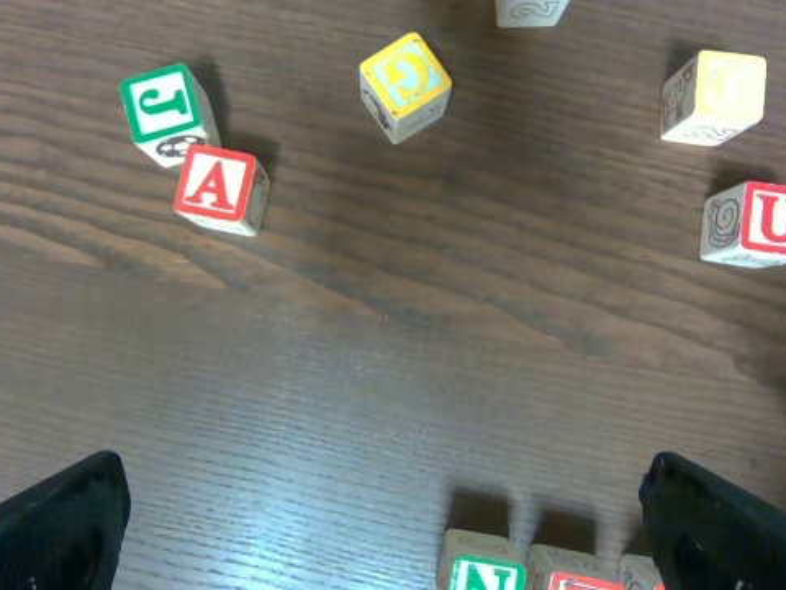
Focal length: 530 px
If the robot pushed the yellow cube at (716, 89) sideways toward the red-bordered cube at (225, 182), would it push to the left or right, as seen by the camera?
Left
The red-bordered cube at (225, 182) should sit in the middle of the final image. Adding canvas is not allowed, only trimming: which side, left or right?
Right
